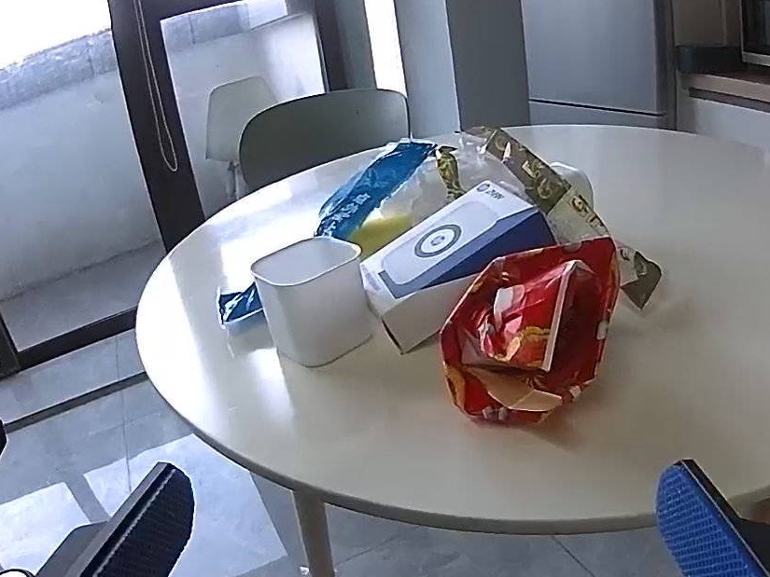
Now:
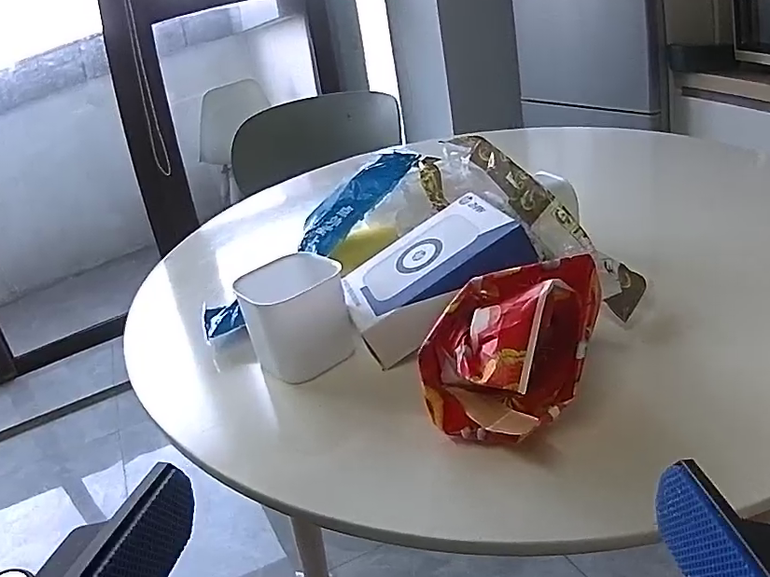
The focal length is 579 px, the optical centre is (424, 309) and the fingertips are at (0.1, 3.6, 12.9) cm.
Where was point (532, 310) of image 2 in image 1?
[556, 289]
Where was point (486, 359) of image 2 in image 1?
[510, 337]
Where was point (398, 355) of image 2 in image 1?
[416, 339]
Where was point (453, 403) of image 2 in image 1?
[474, 383]
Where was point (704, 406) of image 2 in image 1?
[716, 393]
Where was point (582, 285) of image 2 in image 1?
[603, 268]
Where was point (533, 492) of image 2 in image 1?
[555, 471]
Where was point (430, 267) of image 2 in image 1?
[449, 252]
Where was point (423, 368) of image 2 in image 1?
[445, 348]
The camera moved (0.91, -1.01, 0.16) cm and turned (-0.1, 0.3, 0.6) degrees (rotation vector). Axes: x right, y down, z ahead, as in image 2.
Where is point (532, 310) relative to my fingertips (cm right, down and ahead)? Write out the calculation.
Same point in image 1: (556, 289)
Lens distortion: too large to triangulate
Depth by eye ≈ 25.4 cm
Right of the camera = (x − centre x) × depth ÷ focal length = (532 − 424) × 25.4 ÷ 579 = 4.7 cm
Down from the camera = (y − centre y) × depth ÷ focal length = (310 − 309) × 25.4 ÷ 579 = 0.0 cm
From the fingertips = (right, down, depth) − fingertips = (4.7, 0.0, 25.4) − (0.1, 3.6, 12.9) = (4.6, -3.6, 12.5) cm
Would closing now pinch that exact spot? no
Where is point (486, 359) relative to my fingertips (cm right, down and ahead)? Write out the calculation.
Same point in image 1: (510, 337)
Lens distortion: small
Corrected for the turn = (510, 337) rotated by (0.1, -0.3, -0.6) degrees = (507, 335)
Parallax in y = 335 − 359 = -24 px
Pixels from centre = 335 − 309 = 26 px
Depth = (focal length × move down − pixels from centre × move ahead) ÷ parallax = (579 × (-1.01) − 26 × 0.16) ÷ (-24) = (-584.79 − 4.16) ÷ (-24) = -588.95 ÷ (-24) = 24.5 cm
Right of the camera = (x − centre x) × depth ÷ focal length = (486 − 424) × 24.5 ÷ 579 = 2.6 cm
Down from the camera = (y − centre y) × depth ÷ focal length = (359 − 309) × 24.5 ÷ 579 = 2.1 cm
From the fingertips = (right, down, depth) − fingertips = (2.6, 2.1, 24.5) − (0.1, 3.6, 12.9) = (2.5, -1.5, 11.6) cm
Would closing now pinch that exact spot? no
